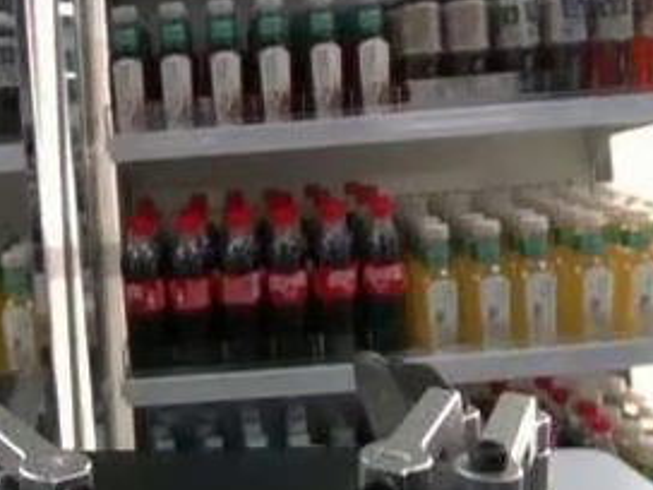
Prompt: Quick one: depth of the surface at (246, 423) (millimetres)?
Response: 1301 millimetres

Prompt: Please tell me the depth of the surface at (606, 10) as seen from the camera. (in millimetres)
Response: 1231 millimetres

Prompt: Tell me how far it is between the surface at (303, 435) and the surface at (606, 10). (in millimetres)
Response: 770 millimetres

